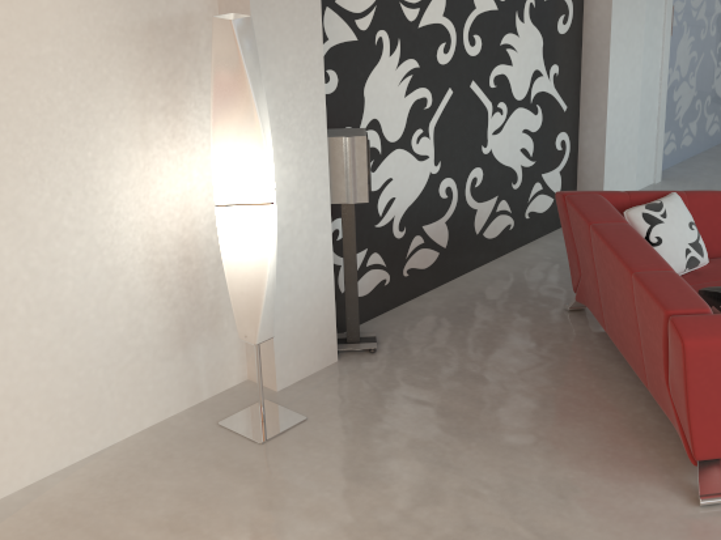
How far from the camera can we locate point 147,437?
5.12m

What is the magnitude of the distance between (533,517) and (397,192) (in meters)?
2.17

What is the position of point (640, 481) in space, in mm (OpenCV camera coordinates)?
(1128, 856, 4599)

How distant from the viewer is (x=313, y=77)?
513 cm

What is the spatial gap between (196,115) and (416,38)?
1420 mm

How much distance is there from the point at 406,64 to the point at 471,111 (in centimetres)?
64

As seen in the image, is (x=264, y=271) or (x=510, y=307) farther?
(x=510, y=307)

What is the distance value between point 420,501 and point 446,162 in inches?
90.7

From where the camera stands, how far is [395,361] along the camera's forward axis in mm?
5683

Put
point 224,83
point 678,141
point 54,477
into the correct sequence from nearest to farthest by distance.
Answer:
1. point 224,83
2. point 54,477
3. point 678,141

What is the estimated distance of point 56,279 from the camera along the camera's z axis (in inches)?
184

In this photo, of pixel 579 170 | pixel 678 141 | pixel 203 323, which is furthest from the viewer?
pixel 678 141

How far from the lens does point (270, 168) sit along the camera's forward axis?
4.65 m

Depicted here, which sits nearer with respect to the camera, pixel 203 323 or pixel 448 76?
pixel 203 323

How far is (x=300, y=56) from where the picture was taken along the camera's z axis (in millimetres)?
5044

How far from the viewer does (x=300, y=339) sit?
5.48 m

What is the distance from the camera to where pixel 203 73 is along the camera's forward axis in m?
4.94

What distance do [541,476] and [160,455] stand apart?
5.23ft

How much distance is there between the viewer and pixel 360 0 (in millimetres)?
5510

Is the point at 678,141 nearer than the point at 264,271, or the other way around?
the point at 264,271

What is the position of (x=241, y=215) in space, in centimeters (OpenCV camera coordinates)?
(-47, -22, 471)

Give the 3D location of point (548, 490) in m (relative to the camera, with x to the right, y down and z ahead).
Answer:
(0.75, 0.88, 4.58)

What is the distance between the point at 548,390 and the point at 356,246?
126 cm
